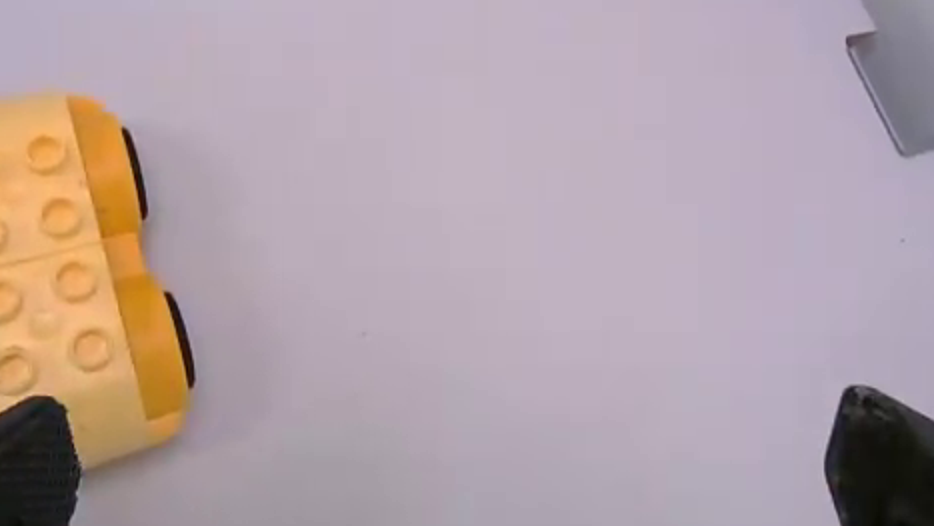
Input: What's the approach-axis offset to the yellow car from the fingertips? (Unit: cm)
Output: Approximately 8.4 centimetres.
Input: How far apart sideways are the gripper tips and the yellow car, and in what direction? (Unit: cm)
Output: 10.1 centimetres to the left, more or less.
